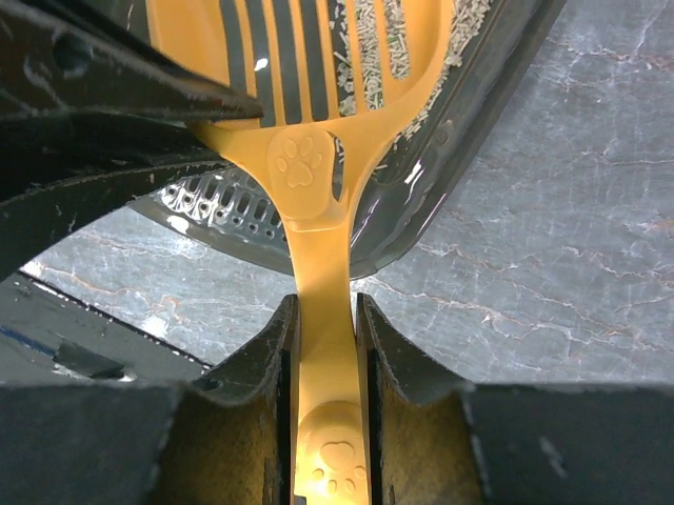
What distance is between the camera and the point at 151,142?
129 millimetres

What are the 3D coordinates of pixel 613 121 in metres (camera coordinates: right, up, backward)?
(0.183, 0.087, -0.268)

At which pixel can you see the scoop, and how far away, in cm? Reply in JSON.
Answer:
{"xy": [305, 158], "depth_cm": 11.9}

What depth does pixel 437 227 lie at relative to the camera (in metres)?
0.30

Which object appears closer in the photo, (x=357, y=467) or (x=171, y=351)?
(x=357, y=467)

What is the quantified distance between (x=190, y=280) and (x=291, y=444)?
9.90 inches

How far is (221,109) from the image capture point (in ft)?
0.43

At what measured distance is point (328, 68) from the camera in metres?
0.14

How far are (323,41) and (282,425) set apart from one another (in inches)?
4.79

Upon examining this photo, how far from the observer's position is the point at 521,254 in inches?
11.83

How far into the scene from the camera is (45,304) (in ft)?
1.15

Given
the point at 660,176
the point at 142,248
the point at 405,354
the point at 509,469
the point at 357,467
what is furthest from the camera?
the point at 142,248

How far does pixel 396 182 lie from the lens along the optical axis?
21.3cm

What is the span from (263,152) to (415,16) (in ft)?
0.23

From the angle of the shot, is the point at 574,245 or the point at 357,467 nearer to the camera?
the point at 357,467

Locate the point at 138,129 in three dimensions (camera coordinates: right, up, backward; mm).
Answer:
(-64, 40, -133)

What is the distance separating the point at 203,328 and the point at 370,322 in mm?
263

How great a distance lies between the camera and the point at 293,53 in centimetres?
14.1
